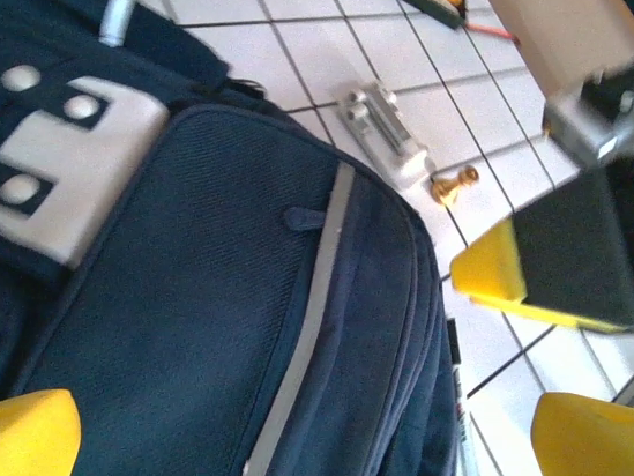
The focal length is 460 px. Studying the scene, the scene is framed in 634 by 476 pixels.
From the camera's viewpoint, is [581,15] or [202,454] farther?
[581,15]

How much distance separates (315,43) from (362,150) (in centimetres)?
12.6

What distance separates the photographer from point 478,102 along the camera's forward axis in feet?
1.890

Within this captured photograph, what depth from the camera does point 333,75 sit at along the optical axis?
469 millimetres

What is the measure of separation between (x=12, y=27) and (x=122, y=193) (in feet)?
0.452

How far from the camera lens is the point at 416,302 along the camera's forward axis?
0.831 feet

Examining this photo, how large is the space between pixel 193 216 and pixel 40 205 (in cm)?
7.2

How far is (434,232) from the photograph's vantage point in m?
0.458

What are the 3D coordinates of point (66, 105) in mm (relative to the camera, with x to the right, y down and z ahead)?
(-137, -73, 245)

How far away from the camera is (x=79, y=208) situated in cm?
22.0

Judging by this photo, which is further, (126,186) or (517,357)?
(517,357)

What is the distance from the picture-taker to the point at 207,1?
424 mm

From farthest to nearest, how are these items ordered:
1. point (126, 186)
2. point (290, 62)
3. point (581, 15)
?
point (581, 15), point (290, 62), point (126, 186)

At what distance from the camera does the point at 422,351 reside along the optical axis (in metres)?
0.250

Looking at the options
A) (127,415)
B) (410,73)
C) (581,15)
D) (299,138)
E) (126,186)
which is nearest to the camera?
(127,415)

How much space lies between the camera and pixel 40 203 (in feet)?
0.703

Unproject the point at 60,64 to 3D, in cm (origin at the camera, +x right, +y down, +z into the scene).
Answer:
(-14.9, -10.1, 25.9)

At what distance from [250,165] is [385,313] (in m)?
0.109

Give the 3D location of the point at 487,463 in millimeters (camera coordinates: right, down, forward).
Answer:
(147, 194, 391)

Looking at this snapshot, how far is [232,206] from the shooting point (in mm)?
245

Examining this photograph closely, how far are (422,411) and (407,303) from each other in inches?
2.57

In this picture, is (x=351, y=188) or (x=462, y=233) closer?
(x=351, y=188)

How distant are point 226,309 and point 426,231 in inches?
5.03
